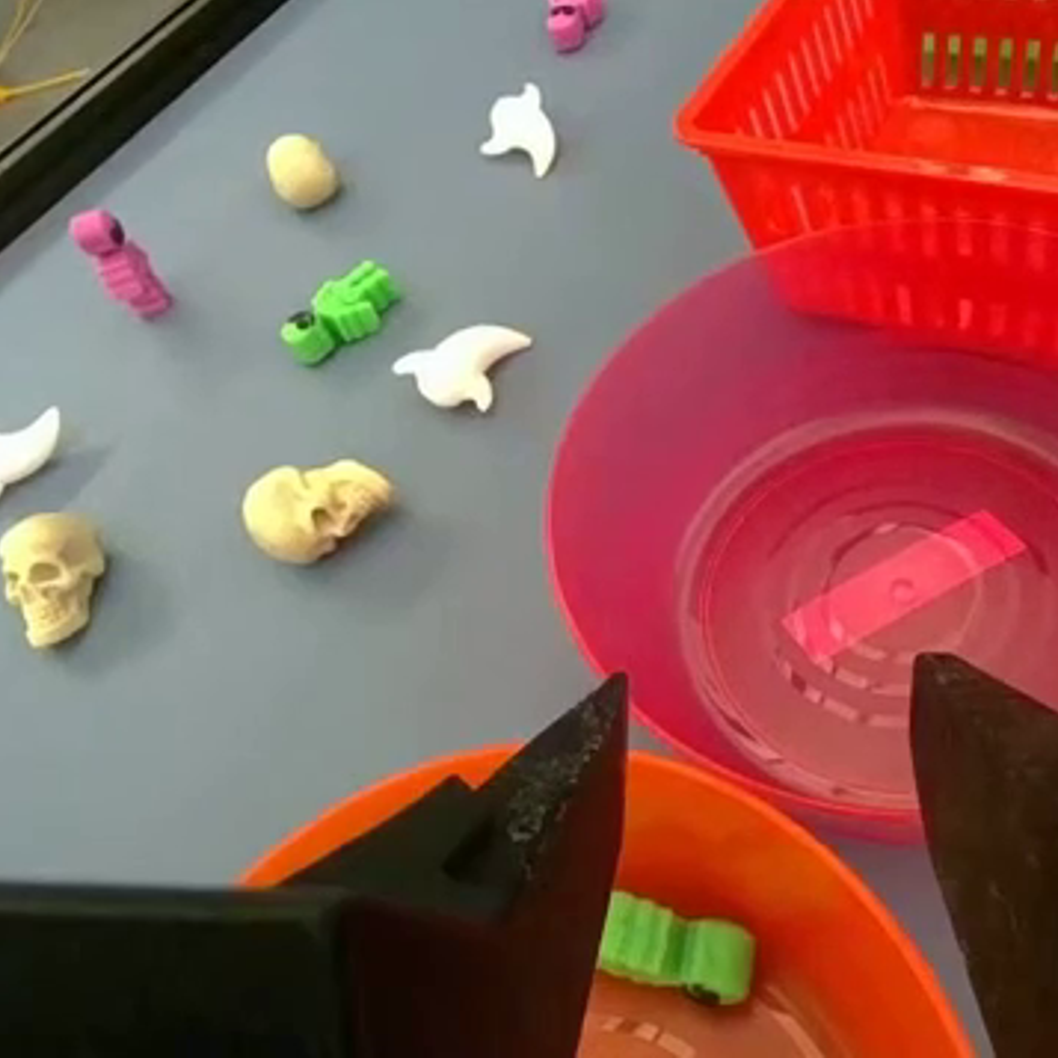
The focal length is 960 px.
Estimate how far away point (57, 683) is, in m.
0.23
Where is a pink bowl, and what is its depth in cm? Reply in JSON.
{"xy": [946, 526], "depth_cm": 19.7}
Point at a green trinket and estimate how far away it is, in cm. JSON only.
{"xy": [677, 946], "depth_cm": 15.2}
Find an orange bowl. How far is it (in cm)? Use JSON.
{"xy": [798, 893], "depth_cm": 13.5}
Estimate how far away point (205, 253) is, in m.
0.32
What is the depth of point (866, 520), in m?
0.20
